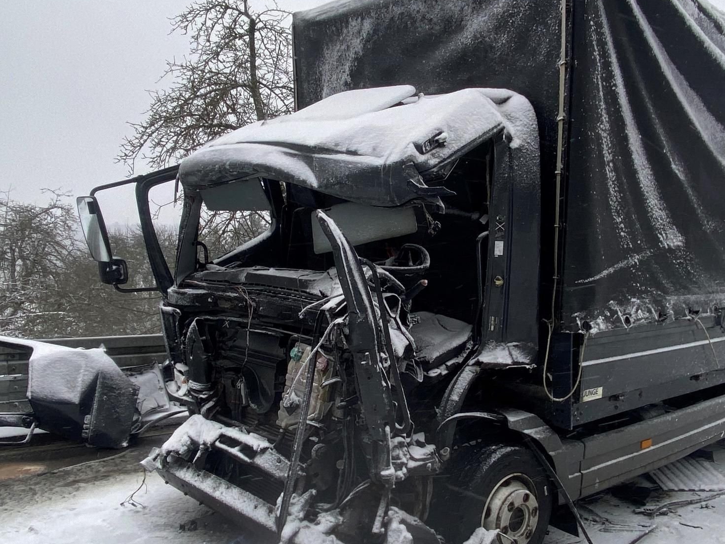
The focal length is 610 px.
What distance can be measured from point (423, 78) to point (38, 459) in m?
5.15

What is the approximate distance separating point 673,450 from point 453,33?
3567 mm

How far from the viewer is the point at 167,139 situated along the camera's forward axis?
9957 mm

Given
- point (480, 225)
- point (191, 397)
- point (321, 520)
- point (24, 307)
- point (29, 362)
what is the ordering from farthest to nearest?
point (24, 307) > point (29, 362) > point (191, 397) > point (480, 225) > point (321, 520)

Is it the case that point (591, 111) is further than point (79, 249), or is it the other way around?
point (79, 249)

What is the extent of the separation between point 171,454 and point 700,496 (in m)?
4.27

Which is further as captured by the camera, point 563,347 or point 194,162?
point 194,162

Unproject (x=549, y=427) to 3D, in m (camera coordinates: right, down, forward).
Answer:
(1.18, 0.98, 3.73)

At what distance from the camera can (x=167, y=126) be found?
32.4ft

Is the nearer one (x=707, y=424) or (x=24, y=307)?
(x=707, y=424)

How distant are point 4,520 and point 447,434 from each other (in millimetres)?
3520

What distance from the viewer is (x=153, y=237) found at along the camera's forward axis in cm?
500

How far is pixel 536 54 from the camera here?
3.64 meters

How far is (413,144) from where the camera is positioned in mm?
3095

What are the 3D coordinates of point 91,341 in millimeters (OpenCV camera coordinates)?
(-3367, 872, 7871)

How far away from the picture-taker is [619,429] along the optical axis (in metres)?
4.17

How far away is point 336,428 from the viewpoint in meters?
3.34

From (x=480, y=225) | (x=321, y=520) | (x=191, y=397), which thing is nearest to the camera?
(x=321, y=520)

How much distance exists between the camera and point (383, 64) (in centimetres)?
470

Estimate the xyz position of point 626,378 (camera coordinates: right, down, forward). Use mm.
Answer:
(1736, 702, 3867)

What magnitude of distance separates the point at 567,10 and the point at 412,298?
1854mm

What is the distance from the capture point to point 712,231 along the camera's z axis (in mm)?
4326

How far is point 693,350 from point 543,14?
263cm
